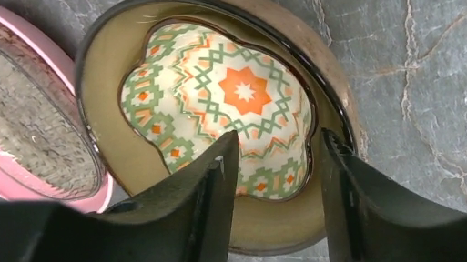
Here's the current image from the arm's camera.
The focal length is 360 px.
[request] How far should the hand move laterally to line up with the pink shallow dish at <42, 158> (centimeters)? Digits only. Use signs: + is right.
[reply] -20
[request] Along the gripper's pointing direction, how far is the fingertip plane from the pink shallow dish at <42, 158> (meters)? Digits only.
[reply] 0.07
